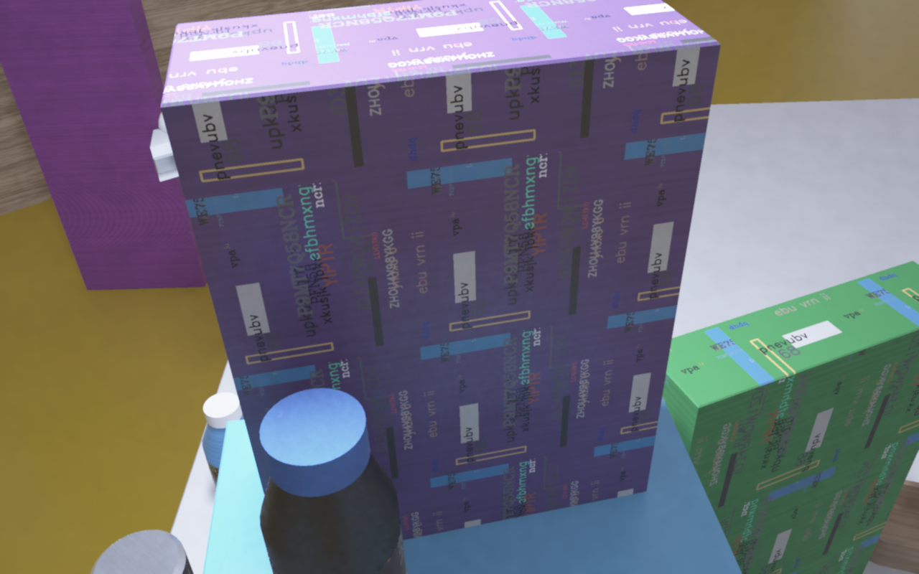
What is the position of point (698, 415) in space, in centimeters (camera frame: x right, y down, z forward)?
(13.2, 7.1, 44.8)

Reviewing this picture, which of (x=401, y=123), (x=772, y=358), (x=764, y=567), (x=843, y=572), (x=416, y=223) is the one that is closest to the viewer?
(x=401, y=123)

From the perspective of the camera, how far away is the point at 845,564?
2.133ft

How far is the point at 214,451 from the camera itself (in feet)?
2.270

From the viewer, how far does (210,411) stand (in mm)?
681

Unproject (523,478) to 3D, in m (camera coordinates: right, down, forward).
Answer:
(0.026, 0.078, 0.332)

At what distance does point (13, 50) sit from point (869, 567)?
179.1 cm

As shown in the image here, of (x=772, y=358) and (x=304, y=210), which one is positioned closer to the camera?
(x=304, y=210)

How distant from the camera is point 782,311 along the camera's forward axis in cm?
50.8

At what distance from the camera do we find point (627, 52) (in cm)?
23.2

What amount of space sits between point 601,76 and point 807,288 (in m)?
0.873

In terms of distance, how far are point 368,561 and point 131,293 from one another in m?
1.992

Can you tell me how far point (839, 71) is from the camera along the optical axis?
10.084 ft

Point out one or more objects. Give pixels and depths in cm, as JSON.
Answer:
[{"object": "box", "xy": [451, 232], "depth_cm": 25.4}]

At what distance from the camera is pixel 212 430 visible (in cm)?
68.8

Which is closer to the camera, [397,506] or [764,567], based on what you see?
[397,506]

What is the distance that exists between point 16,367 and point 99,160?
510 mm

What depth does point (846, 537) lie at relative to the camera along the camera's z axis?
2.036ft
